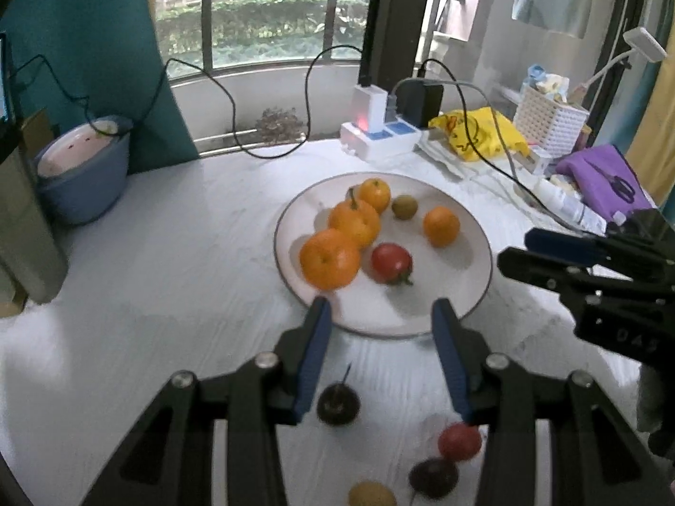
Query: How far away does the small green fruit seen at (x=405, y=206) sit from the point where this was shot?
Result: 10.8 in
Query: will need to grip the red tomato, how wide is it
Result: 1.2 in
Query: What's the camera depth reading for the round white plate?
Result: 10.0 in
Query: Which is farther from the spot the photo was taken from, the red tomato or the small red fruit seen at (x=460, y=441)?
Result: The red tomato
